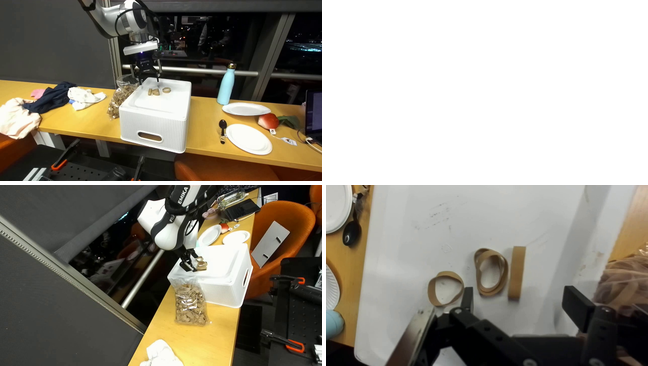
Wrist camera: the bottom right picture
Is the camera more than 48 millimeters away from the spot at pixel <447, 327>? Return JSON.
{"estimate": true}

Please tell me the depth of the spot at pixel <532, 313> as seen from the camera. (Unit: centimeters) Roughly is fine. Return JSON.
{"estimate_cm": 21}

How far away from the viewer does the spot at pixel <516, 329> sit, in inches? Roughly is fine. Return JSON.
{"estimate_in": 9}

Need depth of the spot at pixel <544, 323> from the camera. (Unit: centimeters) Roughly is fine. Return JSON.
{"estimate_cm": 21}

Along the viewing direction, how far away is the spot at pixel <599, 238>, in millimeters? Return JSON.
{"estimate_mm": 187}

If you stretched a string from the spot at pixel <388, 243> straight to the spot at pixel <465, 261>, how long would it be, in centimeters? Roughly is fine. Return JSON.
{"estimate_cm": 10}

